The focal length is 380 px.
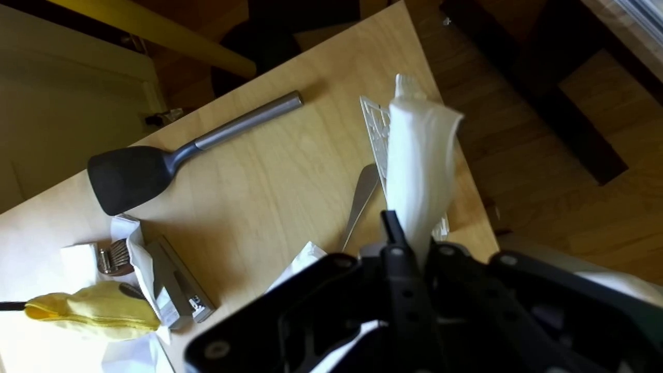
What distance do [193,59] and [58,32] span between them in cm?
42.7

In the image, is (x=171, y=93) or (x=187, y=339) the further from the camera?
(x=171, y=93)

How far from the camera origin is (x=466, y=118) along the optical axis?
1.17 m

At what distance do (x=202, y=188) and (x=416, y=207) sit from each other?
0.46 metres

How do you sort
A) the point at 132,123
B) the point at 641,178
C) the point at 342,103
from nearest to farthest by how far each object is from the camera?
the point at 342,103
the point at 641,178
the point at 132,123

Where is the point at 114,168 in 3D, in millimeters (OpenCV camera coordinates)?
(-312, -30, 539)

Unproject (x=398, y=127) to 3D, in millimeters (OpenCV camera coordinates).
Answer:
(27, -26, 158)

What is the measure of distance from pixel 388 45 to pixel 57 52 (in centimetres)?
119.4

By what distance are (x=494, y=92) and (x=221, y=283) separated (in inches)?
37.89

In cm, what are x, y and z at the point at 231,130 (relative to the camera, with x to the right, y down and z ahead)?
(-13.7, -7.9, 50.6)

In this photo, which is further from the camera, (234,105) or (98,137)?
(98,137)

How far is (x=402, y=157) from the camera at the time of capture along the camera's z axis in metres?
0.16

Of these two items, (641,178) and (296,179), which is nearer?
(296,179)

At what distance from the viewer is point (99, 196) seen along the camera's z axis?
0.55 m

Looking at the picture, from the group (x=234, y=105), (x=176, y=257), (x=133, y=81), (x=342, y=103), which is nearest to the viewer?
(x=342, y=103)

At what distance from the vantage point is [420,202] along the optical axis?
150 millimetres

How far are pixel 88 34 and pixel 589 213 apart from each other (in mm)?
1722

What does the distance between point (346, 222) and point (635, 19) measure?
0.37 m

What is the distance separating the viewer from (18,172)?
0.89 meters

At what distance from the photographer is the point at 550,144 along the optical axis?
1.09 meters

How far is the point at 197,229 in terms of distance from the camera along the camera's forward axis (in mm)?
562

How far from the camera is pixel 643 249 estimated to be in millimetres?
1044

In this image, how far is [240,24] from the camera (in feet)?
4.58
